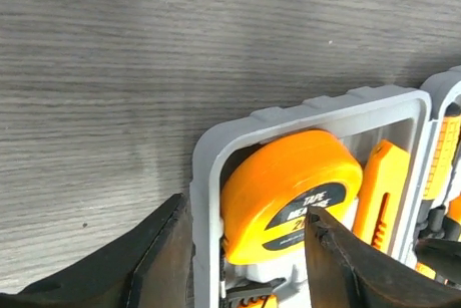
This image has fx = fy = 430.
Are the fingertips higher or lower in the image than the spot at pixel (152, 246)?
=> The fingertips are higher in the image.
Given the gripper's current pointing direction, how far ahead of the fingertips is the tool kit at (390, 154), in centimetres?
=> Around 5.0 centimetres forward.
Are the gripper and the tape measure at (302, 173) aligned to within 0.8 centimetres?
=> no
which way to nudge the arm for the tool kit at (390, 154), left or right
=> That's right.
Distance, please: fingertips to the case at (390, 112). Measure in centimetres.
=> Close to 8.7 centimetres.
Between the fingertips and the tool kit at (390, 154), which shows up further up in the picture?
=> In the picture, the tool kit at (390, 154) appears further up.
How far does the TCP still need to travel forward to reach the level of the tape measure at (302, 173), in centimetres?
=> That'd be 1.3 centimetres.
